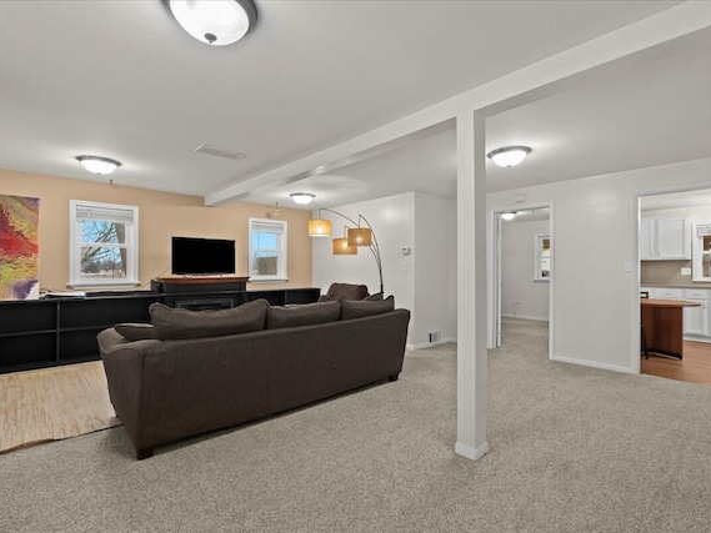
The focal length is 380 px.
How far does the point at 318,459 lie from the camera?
7.81ft

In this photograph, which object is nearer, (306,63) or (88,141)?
(306,63)

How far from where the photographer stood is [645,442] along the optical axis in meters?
2.64

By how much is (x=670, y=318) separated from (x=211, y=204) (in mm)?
7033

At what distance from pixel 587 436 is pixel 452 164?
3.00m

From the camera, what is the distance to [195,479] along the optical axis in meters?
2.15

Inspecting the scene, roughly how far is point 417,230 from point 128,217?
14.5 feet

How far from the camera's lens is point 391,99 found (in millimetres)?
2724

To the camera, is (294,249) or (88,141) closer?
(88,141)

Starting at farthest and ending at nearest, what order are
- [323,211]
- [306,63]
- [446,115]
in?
1. [323,211]
2. [446,115]
3. [306,63]

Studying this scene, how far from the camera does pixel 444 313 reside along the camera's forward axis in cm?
632

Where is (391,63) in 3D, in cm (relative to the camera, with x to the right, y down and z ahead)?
(22, -123, 228)

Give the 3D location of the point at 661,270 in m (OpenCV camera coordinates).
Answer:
(5.73, 0.07, 7.03)

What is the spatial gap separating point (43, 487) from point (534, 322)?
27.9 feet

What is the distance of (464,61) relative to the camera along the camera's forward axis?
2.24 metres

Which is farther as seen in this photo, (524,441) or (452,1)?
(524,441)

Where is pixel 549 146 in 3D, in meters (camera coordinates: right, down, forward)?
(1.92, -1.19, 3.72)

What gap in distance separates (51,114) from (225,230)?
3727mm

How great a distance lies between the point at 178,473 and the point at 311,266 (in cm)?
589

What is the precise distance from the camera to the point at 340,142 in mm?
3611

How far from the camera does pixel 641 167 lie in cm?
442

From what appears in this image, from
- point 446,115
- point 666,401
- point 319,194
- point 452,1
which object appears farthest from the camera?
point 319,194

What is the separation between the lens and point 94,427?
2843 millimetres
